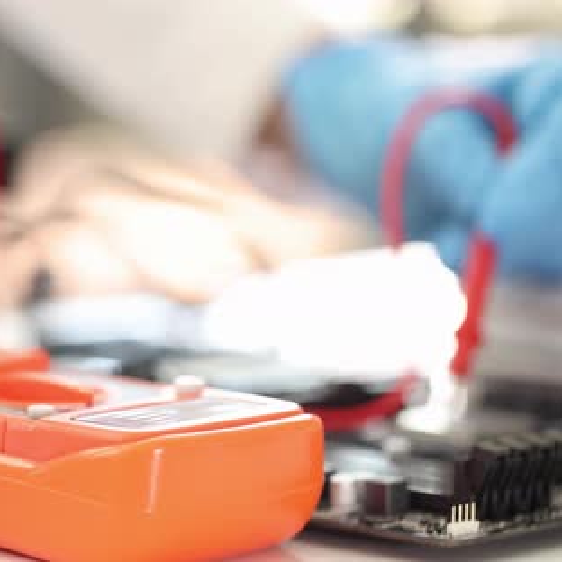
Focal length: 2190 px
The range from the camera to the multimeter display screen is 476 mm.
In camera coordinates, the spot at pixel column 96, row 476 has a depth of 456 mm.
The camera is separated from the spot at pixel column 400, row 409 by 605 mm.
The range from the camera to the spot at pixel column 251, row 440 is 465 mm.
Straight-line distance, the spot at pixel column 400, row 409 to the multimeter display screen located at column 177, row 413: 146 mm.
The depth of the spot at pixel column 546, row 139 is 647 mm.
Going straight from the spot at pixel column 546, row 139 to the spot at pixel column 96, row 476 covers 249 mm.
